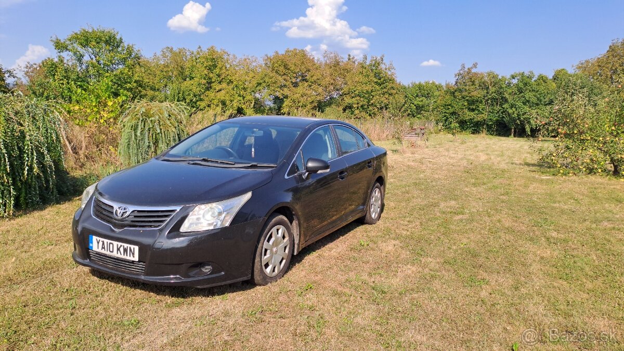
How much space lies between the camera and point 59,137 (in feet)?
23.0

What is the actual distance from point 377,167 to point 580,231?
3.18 metres

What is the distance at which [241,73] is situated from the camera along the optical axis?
5119 cm

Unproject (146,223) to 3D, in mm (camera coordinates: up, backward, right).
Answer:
(-407, -3641, -1391)

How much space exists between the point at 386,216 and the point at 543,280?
293 cm

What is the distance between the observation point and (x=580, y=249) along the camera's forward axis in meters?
5.69

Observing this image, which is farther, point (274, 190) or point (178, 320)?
point (274, 190)

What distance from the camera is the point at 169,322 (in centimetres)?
351

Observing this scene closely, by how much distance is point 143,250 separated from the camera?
141 inches

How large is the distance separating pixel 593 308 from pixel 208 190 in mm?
3714

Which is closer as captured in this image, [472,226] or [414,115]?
[472,226]

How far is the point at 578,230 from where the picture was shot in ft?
21.5

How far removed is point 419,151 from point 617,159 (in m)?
7.77

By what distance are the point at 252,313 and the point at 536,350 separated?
2.27 metres

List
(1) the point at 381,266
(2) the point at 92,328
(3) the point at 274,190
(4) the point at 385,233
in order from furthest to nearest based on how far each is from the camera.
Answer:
(4) the point at 385,233 → (1) the point at 381,266 → (3) the point at 274,190 → (2) the point at 92,328

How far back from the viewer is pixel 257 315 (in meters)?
3.69

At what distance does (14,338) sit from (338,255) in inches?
128

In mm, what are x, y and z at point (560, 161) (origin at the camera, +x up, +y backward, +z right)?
(375, -11547, 6648)

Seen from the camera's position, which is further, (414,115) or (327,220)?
(414,115)

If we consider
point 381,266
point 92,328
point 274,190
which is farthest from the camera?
point 381,266

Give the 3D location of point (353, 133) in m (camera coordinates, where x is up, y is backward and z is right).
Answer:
(0.61, -6.35, 0.62)

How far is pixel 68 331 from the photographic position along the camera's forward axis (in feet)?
10.8

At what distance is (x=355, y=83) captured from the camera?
36.8 meters
